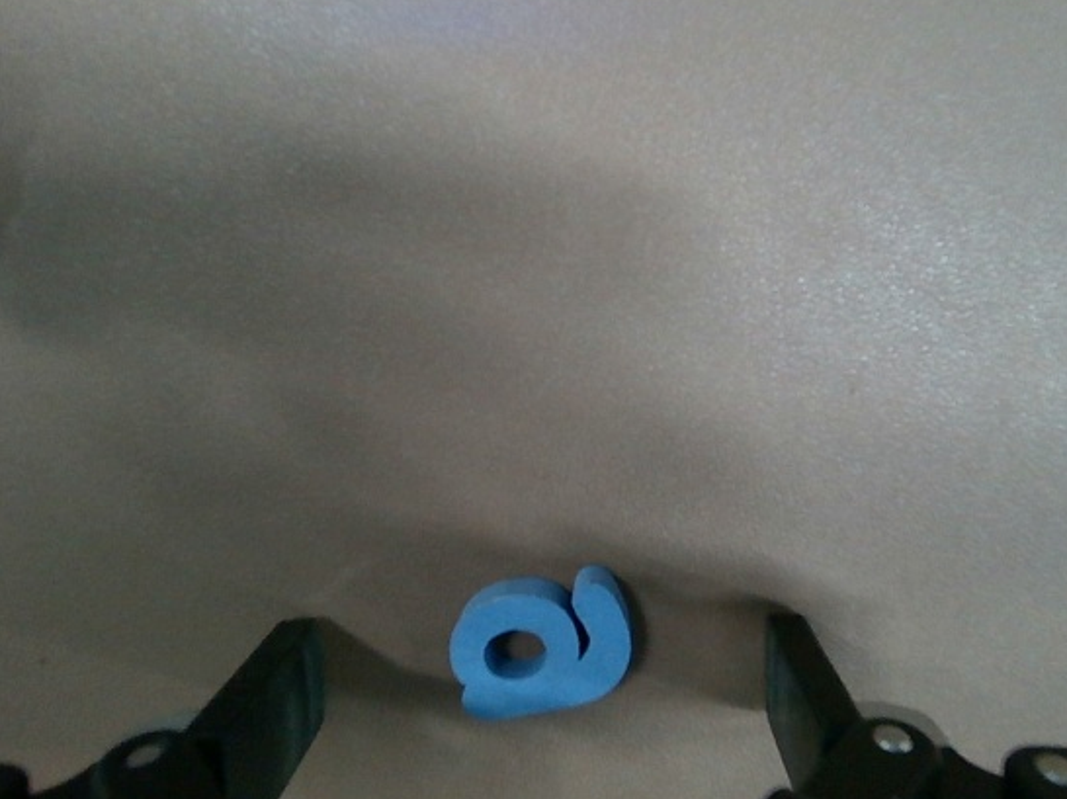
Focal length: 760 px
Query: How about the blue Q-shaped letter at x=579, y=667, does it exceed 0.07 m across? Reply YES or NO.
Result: NO
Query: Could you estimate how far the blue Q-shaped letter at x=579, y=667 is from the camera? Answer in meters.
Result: 0.137 m
